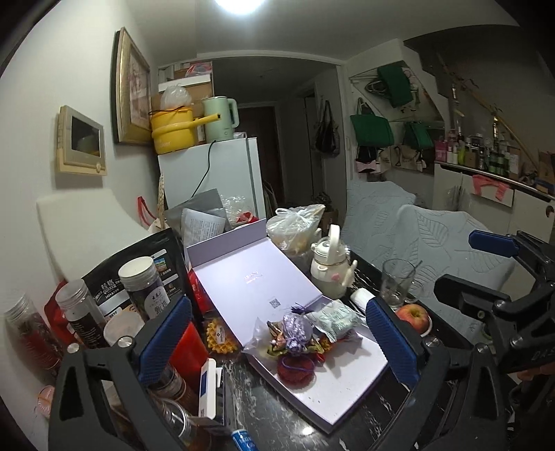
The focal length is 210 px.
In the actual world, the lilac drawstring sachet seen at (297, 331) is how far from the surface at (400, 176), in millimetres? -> ~2407 millimetres
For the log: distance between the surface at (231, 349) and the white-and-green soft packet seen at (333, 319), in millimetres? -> ~215 millimetres
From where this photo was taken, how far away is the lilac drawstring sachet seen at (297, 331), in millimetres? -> ~336 millimetres
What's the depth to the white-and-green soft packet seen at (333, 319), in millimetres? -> ~362 millimetres
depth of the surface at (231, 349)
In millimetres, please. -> ~389 millimetres
